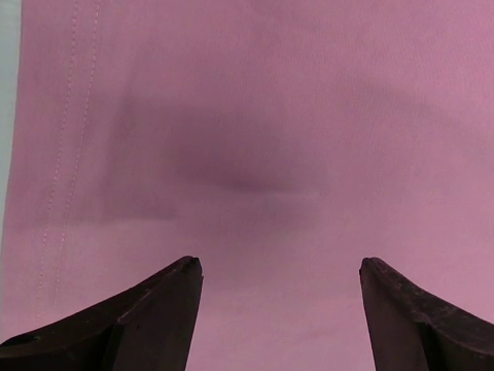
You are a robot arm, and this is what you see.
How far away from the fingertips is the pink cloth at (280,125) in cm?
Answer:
5.5 centimeters
